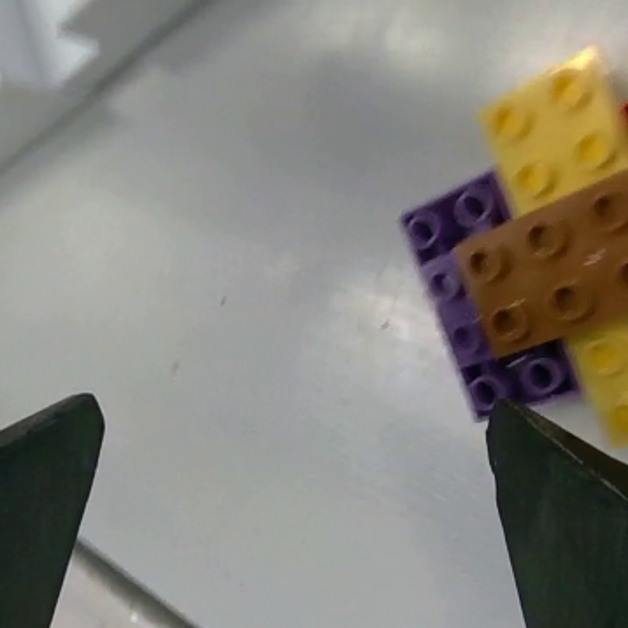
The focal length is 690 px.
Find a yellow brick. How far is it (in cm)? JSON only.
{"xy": [560, 134], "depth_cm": 16.8}
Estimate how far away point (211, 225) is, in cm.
26.3
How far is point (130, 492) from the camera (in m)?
0.31
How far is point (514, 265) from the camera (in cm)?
17.2
